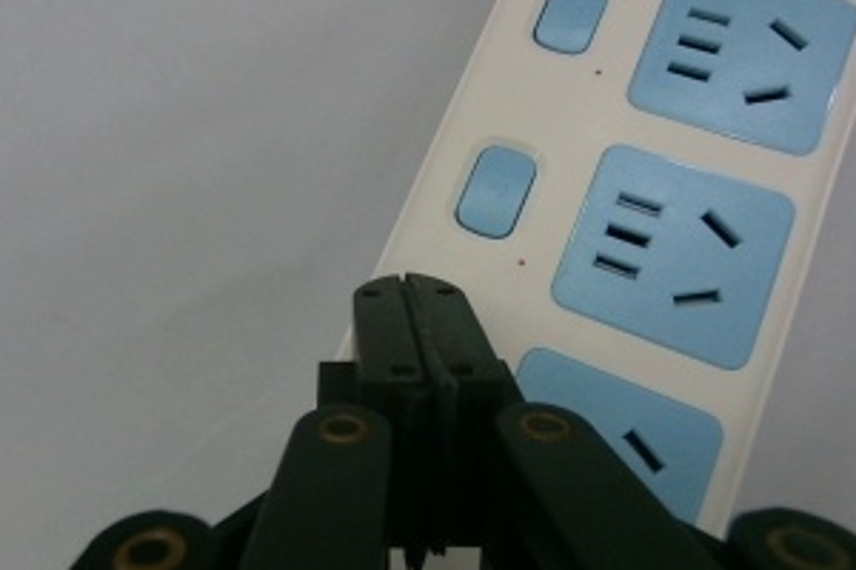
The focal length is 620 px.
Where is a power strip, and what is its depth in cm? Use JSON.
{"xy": [660, 229], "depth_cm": 11.1}
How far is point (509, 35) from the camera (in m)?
0.126
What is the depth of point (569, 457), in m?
0.065
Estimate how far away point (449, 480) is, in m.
0.078
